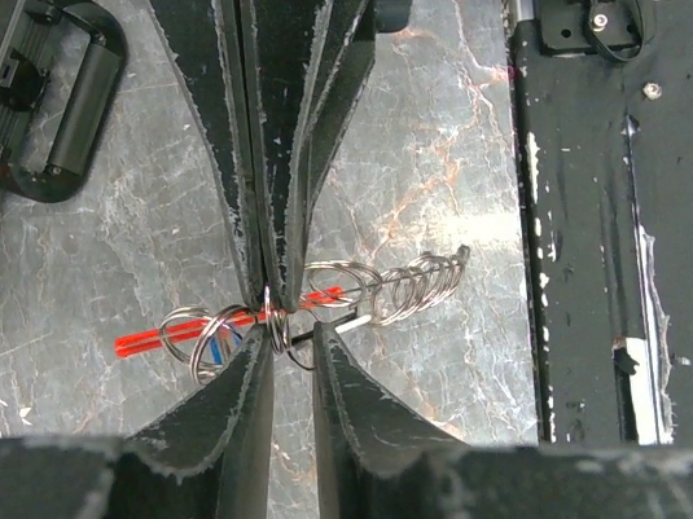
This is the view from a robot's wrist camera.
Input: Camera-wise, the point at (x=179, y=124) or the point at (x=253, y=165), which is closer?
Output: the point at (x=253, y=165)
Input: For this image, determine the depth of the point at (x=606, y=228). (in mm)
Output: 361mm
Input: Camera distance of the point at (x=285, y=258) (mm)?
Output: 128mm
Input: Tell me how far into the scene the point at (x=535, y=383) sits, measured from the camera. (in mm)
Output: 356mm
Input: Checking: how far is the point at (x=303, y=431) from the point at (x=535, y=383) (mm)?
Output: 147mm
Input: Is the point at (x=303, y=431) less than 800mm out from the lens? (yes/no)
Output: yes
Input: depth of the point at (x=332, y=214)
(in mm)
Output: 368mm
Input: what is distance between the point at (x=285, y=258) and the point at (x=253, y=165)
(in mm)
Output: 24mm
